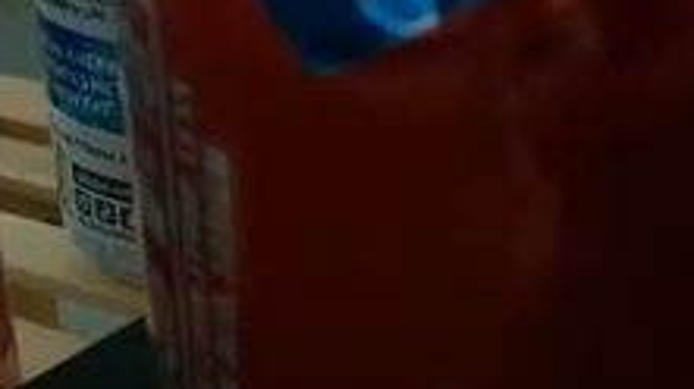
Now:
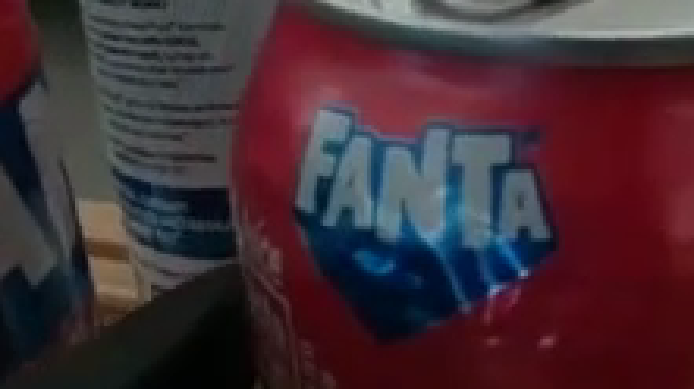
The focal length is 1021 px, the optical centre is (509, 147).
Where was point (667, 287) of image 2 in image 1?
moved
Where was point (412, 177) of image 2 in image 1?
moved
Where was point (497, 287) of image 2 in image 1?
moved
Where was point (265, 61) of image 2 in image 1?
moved
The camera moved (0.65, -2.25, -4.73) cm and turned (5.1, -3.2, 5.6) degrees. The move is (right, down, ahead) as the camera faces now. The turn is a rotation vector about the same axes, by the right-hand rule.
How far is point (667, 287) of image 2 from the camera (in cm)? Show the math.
Same point in image 1: it moved, so can't triangulate
Depth by eye ≈ 7.0 cm
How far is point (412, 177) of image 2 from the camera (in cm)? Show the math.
Same point in image 1: it moved, so can't triangulate
Depth by eye ≈ 7.2 cm
